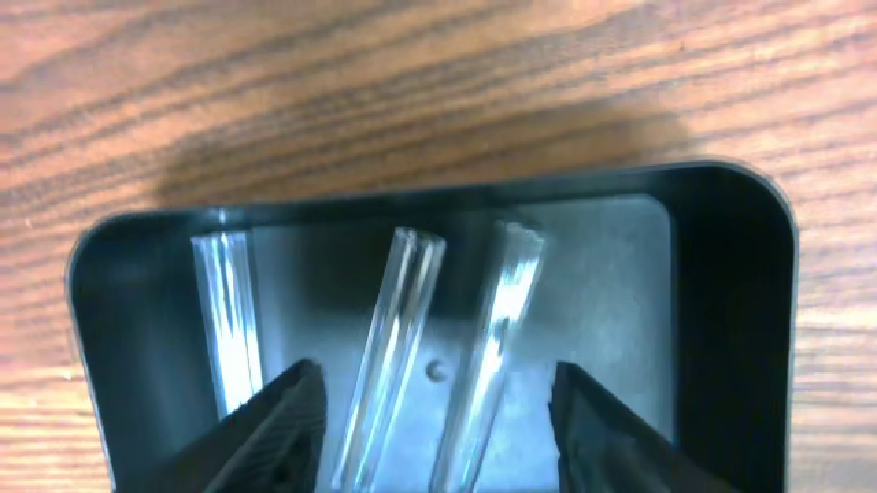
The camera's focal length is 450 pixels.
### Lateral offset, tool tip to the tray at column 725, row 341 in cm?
For the tray: 8.0 cm right.

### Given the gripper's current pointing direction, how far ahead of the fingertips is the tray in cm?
It's 3.2 cm.

